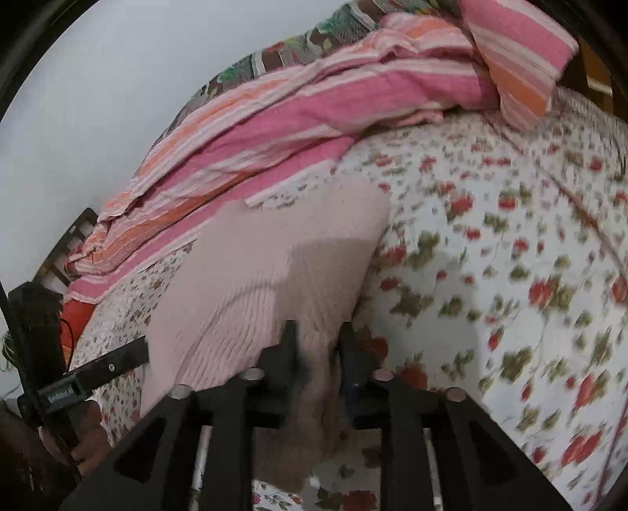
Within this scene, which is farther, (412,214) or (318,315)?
(412,214)

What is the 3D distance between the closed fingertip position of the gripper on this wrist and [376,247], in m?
0.089

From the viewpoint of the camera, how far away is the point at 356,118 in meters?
0.344

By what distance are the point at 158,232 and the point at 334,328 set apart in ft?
2.187

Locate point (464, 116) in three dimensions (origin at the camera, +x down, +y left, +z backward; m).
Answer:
(-0.272, -0.263, -0.315)

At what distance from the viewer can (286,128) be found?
36.5 centimetres

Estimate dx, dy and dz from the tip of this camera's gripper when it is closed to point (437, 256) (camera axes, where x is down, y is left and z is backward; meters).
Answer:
(-0.044, -0.082, -0.027)

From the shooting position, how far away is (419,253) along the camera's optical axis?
16.6cm

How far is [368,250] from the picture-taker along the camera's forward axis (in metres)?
0.173

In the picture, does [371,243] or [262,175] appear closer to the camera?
[371,243]

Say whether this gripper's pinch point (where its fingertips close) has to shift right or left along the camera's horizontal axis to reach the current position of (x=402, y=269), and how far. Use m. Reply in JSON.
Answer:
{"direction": "right", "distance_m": 0.058}

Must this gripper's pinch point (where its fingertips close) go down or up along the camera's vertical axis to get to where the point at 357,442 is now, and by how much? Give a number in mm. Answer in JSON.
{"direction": "down", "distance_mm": 56}

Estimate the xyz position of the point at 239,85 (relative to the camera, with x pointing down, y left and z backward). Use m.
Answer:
(-0.401, 0.176, -0.400)

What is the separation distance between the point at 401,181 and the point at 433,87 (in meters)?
0.227

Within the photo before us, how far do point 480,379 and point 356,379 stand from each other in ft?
0.236

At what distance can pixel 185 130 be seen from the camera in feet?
1.343

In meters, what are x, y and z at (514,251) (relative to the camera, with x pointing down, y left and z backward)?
(-0.011, -0.133, -0.125)

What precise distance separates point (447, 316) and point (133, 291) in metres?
0.615

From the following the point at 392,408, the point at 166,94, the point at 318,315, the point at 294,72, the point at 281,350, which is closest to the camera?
the point at 392,408

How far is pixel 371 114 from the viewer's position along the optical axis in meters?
0.336

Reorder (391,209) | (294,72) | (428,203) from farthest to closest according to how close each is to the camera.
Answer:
(294,72)
(391,209)
(428,203)

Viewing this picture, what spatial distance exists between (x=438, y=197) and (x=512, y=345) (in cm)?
15.1

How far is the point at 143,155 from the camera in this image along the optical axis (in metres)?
0.653

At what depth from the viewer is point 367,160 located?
33.1 cm

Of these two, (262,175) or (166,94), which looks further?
(166,94)

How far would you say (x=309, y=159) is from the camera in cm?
39.2
